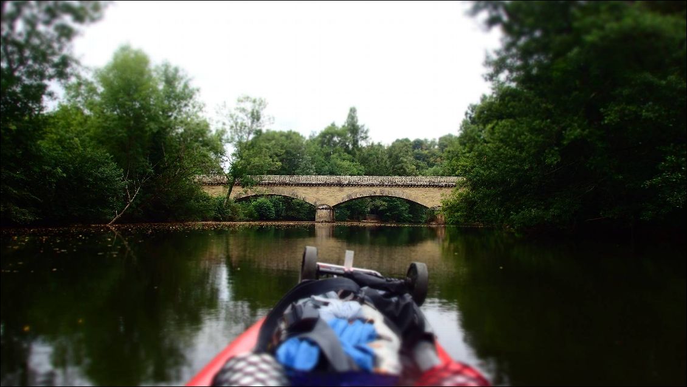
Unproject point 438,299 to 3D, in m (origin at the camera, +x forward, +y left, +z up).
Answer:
(5.59, -1.05, -1.16)

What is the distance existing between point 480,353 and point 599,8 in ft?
7.77

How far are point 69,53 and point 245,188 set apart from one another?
22.3 metres

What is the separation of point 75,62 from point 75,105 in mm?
11118

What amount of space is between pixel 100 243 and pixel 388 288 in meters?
8.86

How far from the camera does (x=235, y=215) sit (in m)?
25.8

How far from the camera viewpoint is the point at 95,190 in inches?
607

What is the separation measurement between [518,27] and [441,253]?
825cm

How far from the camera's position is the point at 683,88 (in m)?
4.52

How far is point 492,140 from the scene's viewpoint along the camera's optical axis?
13.4m

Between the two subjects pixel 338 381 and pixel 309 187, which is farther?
pixel 309 187

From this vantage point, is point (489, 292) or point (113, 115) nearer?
point (489, 292)

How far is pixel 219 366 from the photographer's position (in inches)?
81.3

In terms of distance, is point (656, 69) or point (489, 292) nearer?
point (656, 69)

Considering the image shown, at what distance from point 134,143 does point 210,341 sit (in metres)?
14.6

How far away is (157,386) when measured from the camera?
2.80 metres

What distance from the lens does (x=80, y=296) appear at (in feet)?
17.1

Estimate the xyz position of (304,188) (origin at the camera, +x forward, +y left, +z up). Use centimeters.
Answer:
(2969, 229, 27)

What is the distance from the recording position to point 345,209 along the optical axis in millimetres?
36344

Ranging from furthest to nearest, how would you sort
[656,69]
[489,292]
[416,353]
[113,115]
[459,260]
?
[113,115]
[459,260]
[489,292]
[656,69]
[416,353]

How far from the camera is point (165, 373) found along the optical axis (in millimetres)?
3004

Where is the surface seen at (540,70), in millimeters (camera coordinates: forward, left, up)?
(4309, -1667, 1044)

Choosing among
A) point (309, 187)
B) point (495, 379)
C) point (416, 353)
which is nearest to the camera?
point (416, 353)
